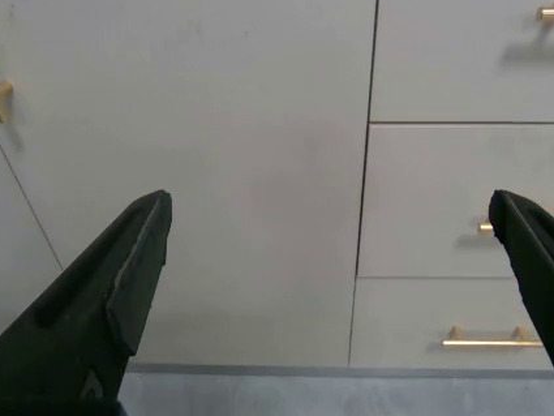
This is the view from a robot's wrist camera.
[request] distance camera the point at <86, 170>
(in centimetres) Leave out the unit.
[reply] 47
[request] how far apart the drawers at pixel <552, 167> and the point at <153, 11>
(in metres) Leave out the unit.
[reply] 0.40
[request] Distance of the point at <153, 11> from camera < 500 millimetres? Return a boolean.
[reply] True
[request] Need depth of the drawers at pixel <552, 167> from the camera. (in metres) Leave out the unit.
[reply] 0.41
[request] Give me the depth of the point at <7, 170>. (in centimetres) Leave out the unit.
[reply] 48
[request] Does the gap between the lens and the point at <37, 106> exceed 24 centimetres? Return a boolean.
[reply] True
